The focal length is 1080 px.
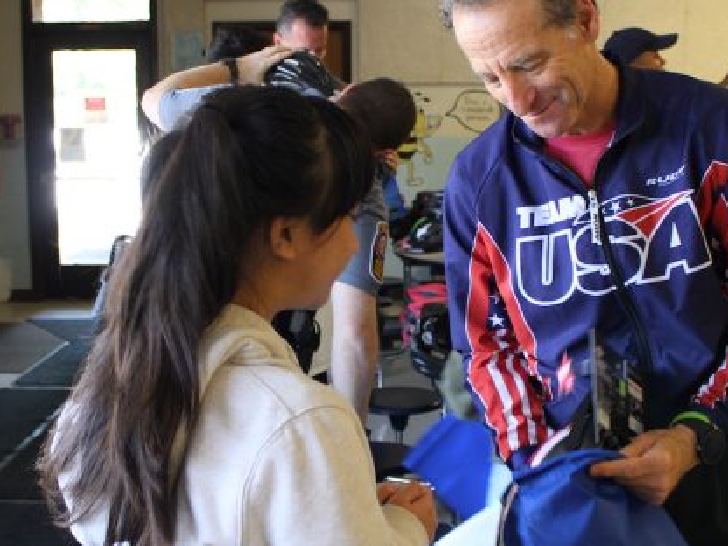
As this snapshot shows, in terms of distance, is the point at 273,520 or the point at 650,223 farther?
the point at 650,223

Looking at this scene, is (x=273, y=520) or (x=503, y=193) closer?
(x=273, y=520)

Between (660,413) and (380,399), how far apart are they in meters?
2.37

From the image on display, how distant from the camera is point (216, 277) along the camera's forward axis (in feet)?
3.61

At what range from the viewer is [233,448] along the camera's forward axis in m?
1.06

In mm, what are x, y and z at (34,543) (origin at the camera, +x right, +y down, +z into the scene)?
(-1179, 967, 3903)

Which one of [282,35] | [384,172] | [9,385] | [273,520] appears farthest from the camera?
[9,385]

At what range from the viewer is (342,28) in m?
8.74

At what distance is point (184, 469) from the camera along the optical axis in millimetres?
1093

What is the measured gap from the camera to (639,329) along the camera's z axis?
1604 mm

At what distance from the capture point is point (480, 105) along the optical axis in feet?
29.0

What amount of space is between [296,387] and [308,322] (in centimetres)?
196

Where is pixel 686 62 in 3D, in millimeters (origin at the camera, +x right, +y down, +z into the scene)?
(2617, -1709, 8727)

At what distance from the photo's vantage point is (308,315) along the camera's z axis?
3025mm

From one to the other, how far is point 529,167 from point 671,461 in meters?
0.52

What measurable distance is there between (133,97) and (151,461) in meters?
7.94

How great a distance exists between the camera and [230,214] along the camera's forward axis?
110cm

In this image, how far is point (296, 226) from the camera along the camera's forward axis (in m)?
1.17

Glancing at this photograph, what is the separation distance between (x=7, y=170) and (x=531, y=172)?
765cm

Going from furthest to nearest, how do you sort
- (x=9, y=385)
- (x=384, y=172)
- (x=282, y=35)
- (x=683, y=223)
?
(x=9, y=385) → (x=282, y=35) → (x=384, y=172) → (x=683, y=223)

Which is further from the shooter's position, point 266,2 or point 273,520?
point 266,2

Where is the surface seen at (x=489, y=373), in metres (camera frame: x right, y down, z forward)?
(0.20, 0.16, 1.72)

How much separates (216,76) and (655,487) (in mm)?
1959
